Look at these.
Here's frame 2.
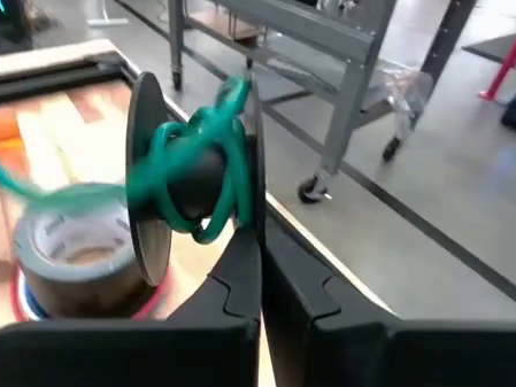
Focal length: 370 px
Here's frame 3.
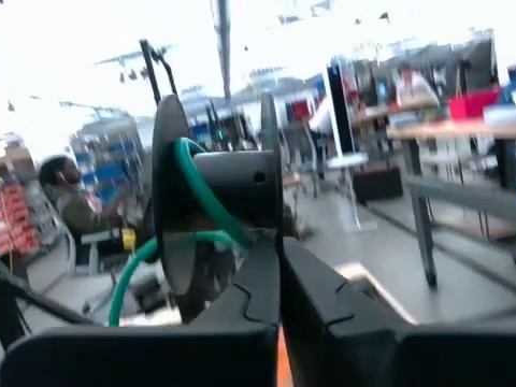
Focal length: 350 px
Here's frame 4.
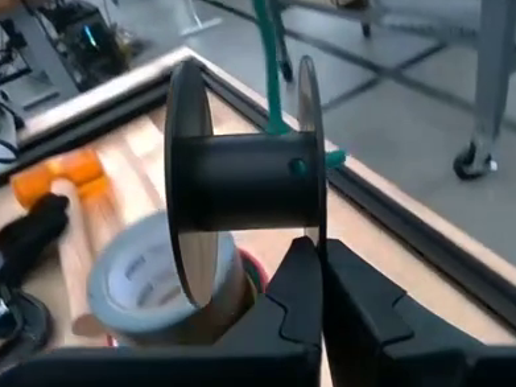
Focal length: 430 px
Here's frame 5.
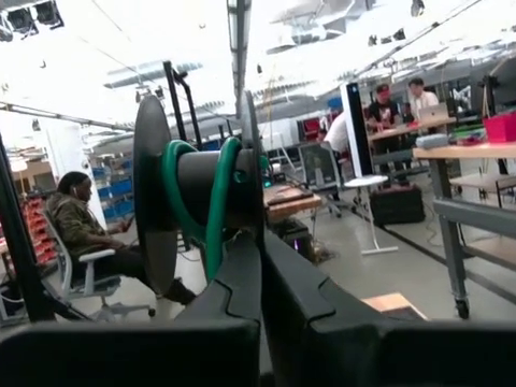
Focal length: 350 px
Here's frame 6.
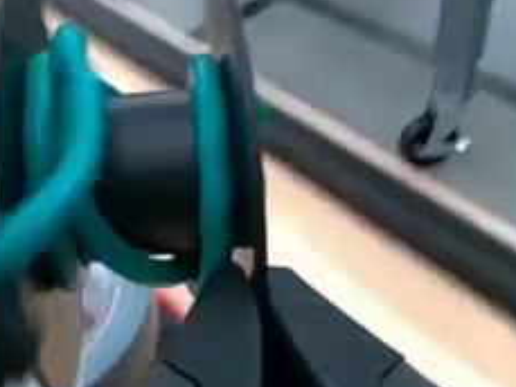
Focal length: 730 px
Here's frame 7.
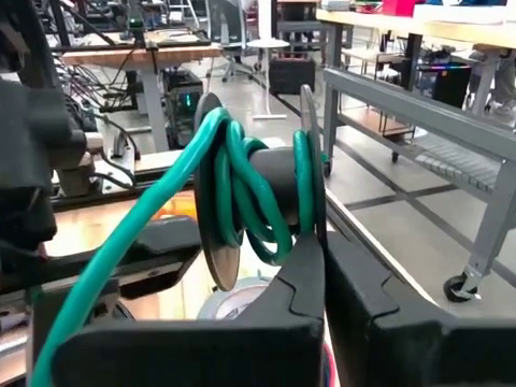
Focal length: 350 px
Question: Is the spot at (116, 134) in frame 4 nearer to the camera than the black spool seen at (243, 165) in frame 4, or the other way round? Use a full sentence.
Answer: Depth-wise, of the black spool seen at (243, 165) in frame 4 and the spot at (116, 134) in frame 4, the nearer is the black spool seen at (243, 165) in frame 4.

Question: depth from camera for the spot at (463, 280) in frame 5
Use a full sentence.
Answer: The camera depth at the spot at (463, 280) in frame 5 is 212.2 centimetres.

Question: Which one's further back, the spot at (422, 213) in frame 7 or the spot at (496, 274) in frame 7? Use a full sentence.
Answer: In terms of distance to the camera, between the spot at (422, 213) in frame 7 and the spot at (496, 274) in frame 7 the larger belongs to the spot at (422, 213) in frame 7.

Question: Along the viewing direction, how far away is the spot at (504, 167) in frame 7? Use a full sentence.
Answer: The estimated depth of the spot at (504, 167) in frame 7 from the camera is 110.4 centimetres.

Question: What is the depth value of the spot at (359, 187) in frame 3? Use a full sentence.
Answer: The spot at (359, 187) in frame 3 appears at a camera distance of 437.5 centimetres.

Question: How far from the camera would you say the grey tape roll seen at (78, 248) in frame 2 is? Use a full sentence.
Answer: The grey tape roll seen at (78, 248) in frame 2 lies at roughly 33.0 centimetres from the camera.

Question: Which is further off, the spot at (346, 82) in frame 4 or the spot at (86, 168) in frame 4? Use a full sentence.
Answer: Comparing how far the spot at (346, 82) in frame 4 and the spot at (86, 168) in frame 4 are from the camera, the farther is the spot at (346, 82) in frame 4.

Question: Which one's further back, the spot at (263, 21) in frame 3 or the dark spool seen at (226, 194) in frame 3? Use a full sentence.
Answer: In terms of distance to the camera, between the spot at (263, 21) in frame 3 and the dark spool seen at (226, 194) in frame 3 the larger belongs to the spot at (263, 21) in frame 3.

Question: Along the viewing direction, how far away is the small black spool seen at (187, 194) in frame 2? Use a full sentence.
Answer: The distance between the lens and the small black spool seen at (187, 194) in frame 2 is 11.8 centimetres.

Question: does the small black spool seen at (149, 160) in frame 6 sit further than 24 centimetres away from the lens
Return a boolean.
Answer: False

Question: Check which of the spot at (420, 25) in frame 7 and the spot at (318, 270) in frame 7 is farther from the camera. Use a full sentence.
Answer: Between the spot at (420, 25) in frame 7 and the spot at (318, 270) in frame 7, the more distant from the lens is the spot at (420, 25) in frame 7.

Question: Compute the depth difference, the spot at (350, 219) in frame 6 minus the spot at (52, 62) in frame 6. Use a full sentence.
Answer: From the viewpoint, the spot at (350, 219) in frame 6 is farther than the spot at (52, 62) in frame 6 by approximately 24.5 centimetres.

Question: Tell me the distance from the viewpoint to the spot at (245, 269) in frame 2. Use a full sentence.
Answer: The spot at (245, 269) in frame 2 sits 7.7 centimetres from the camera.

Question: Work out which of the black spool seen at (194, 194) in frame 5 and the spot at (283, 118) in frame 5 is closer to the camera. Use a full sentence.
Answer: Between the black spool seen at (194, 194) in frame 5 and the spot at (283, 118) in frame 5, the lens is nearest to the black spool seen at (194, 194) in frame 5.

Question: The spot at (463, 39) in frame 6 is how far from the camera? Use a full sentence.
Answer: From where the picture was taken, the spot at (463, 39) in frame 6 is about 140.1 centimetres away.

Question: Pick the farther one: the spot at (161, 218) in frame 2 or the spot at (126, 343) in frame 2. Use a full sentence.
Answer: Between the spot at (161, 218) in frame 2 and the spot at (126, 343) in frame 2, the one lying at greater depth is the spot at (161, 218) in frame 2.

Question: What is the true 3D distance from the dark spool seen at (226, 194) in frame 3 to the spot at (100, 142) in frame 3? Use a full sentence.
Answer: The distance from the dark spool seen at (226, 194) in frame 3 to the spot at (100, 142) in frame 3 is 528.1 centimetres.

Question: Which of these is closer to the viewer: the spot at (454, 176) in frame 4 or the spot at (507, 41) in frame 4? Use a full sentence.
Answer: Between the spot at (454, 176) in frame 4 and the spot at (507, 41) in frame 4, the one closer to the camera is the spot at (507, 41) in frame 4.

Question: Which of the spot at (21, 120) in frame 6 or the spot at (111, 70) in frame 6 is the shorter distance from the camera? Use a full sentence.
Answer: Out of the spot at (21, 120) in frame 6 and the spot at (111, 70) in frame 6, closest to the camera is the spot at (21, 120) in frame 6.

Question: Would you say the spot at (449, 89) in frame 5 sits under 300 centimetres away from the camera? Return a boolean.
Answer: False

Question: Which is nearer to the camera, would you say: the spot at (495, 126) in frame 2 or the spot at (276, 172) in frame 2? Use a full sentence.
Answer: The nearer to the camera, of the spot at (495, 126) in frame 2 and the spot at (276, 172) in frame 2, is the spot at (276, 172) in frame 2.

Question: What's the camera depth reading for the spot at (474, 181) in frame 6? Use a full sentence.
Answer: The distance from the camera to the spot at (474, 181) in frame 6 is 156.7 centimetres.

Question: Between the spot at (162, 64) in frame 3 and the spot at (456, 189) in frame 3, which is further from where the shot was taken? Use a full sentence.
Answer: Looking at the spot at (456, 189) in frame 3 and the spot at (162, 64) in frame 3, the one further back is the spot at (162, 64) in frame 3.

